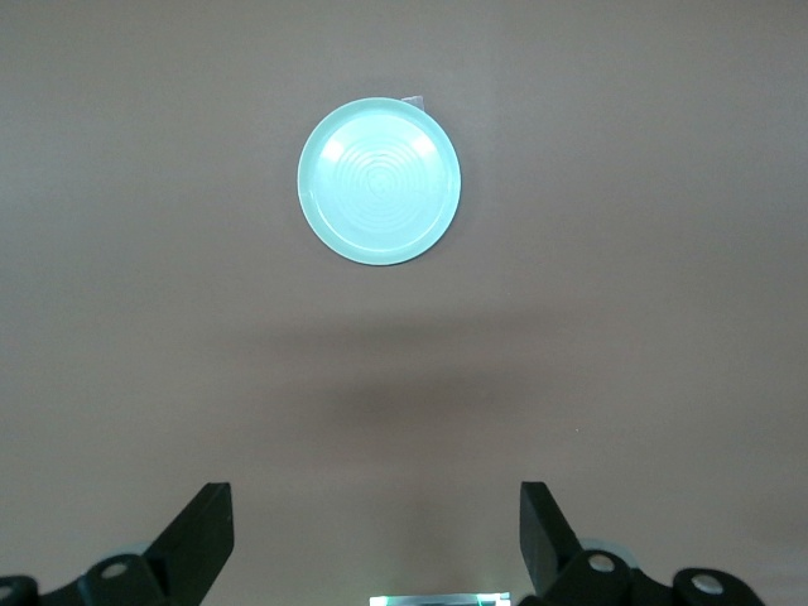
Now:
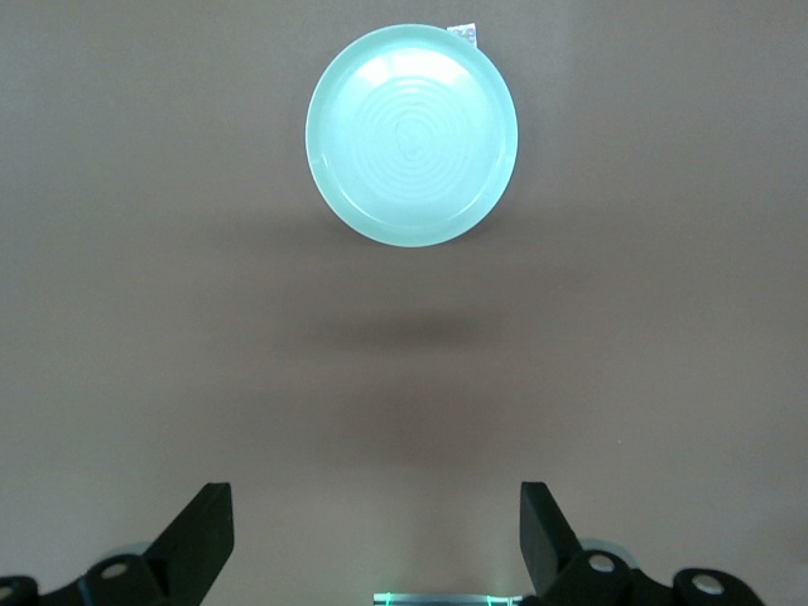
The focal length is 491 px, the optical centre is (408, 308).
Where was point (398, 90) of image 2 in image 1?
[367, 145]
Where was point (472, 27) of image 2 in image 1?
[420, 97]
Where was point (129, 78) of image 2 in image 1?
[164, 148]
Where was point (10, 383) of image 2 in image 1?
[51, 402]
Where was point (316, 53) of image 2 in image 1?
[304, 122]
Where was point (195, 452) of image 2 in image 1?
[206, 459]
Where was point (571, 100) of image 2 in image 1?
[500, 146]
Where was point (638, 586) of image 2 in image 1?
on the gripper
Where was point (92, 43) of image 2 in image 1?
[138, 125]
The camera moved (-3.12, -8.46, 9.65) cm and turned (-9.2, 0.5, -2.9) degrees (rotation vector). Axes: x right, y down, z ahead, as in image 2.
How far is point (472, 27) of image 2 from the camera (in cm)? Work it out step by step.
In image 1: (420, 97)
Lens distortion: small
Corrected for the turn = (420, 97) rotated by (9.2, -0.5, 2.9) degrees = (430, -3)
Parallax in x = 430 - 472 = -42 px
Pixels from centre = 430 - 408 = 22 px
Depth = (focal length * move right - pixels from centre * move ahead) / parallax = (491 * (-3.12) - 22 * 9.65) / (-42) = (-1531.92 - 212.3) / (-42) = -1744.22 / (-42) = 41.5 cm
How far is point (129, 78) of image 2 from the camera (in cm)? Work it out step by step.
In image 1: (164, 148)
Lens distortion: small
Corrected for the turn = (164, 148) rotated by (9.2, -0.5, 2.9) degrees = (152, 41)
Parallax in y = 41 - 78 = -37 px
Pixels from centre = 41 - 308 = -267 px
Depth = (focal length * move down - pixels from centre * move ahead) / parallax = (491 * (-8.46) - (-267) * 9.65) / (-37) = (-4153.86 - (-2576.55)) / (-37) = -1577.31 / (-37) = 42.6 cm
